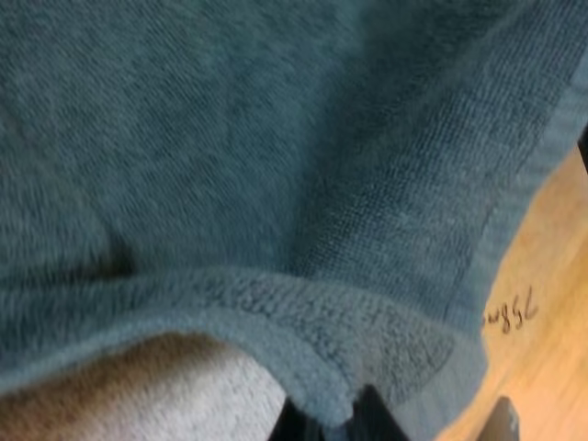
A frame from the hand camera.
**Question:** Range to the spot at x=284, y=210?
**Answer:** Around 203 millimeters

**Question:** how far is the spot at x=296, y=162 from the spot at x=259, y=140 in real life
**Answer:** Around 19 millimeters

**Question:** For this image, determine the depth of the spot at x=328, y=165.
**Answer:** Around 211 millimeters

